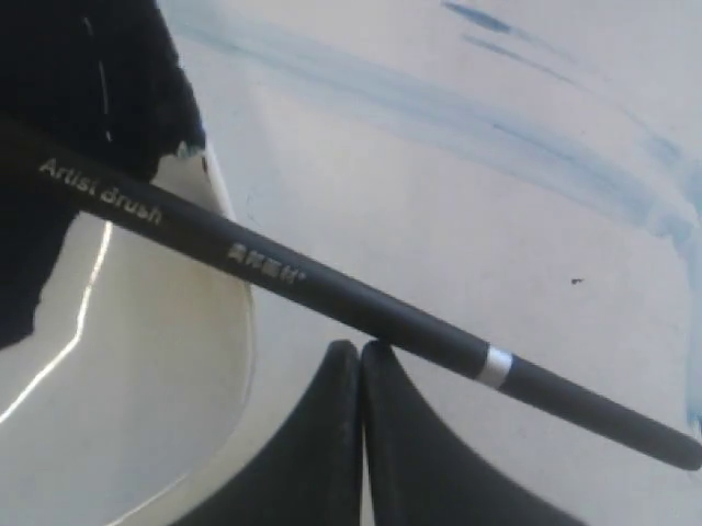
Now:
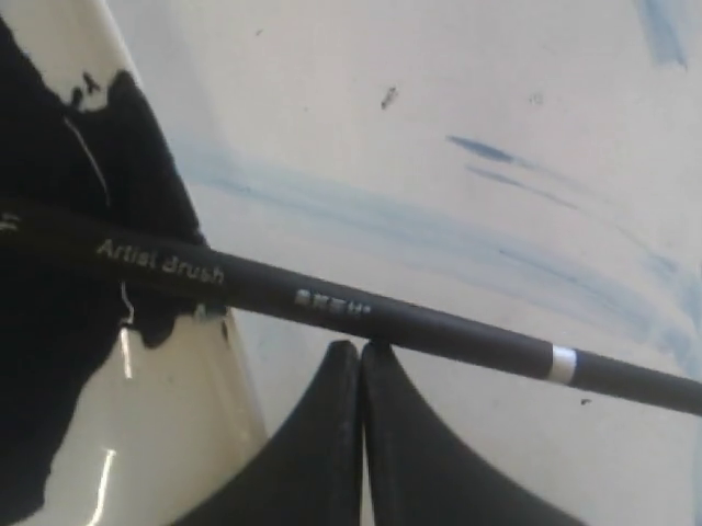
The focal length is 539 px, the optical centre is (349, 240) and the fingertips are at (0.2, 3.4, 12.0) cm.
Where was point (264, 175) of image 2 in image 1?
[254, 33]
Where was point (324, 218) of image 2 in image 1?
[314, 81]
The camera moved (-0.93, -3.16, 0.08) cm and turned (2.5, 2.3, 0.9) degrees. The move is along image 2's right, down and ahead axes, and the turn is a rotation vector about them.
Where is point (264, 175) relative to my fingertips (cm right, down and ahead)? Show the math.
Match in image 1: (254, 33)
Lens distortion: small
Without the rotation = (254, 33) rotated by (-2.5, -2.3, -0.9) degrees = (230, 60)
Shift in y = 60 - 175 = -115 px
Pixels from centre = 60 - 240 = -180 px
Depth = (focal length * move down - pixels from centre * move ahead) / shift = (539 * (-3.16) - (-180) * 0.08) / (-115) = (-1703.24 - (-14.4)) / (-115) = -1688.84 / (-115) = 14.7 cm
Right of the camera = (x - centre x) * depth / focal length = (264 - 349) * 14.7 / 539 = -2.3 cm
Down from the camera = (y - centre y) * depth / focal length = (175 - 240) * 14.7 / 539 = -1.8 cm
Offset = (right, down, depth) - fingertips = (-2.3, -1.8, 14.7) - (0.2, 3.4, 12.0) = (-2.5, -5.2, 2.7) cm
Between the fingers? no
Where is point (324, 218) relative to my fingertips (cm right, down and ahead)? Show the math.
Match in image 1: (314, 81)
Lens distortion: small
Without the rotation = (314, 81) rotated by (-2.5, -2.3, -0.9) degrees = (290, 106)
Shift in y = 106 - 218 = -112 px
Pixels from centre = 106 - 240 = -134 px
Depth = (focal length * move down - pixels from centre * move ahead) / shift = (539 * (-3.16) - (-134) * 0.08) / (-112) = (-1703.24 - (-10.72)) / (-112) = -1692.52 / (-112) = 15.1 cm
Right of the camera = (x - centre x) * depth / focal length = (324 - 349) * 15.1 / 539 = -0.7 cm
Down from the camera = (y - centre y) * depth / focal length = (218 - 240) * 15.1 / 539 = -0.6 cm
Offset = (right, down, depth) - fingertips = (-0.7, -0.6, 15.1) - (0.2, 3.4, 12.0) = (-0.9, -4.0, 3.1) cm
Between the fingers? no
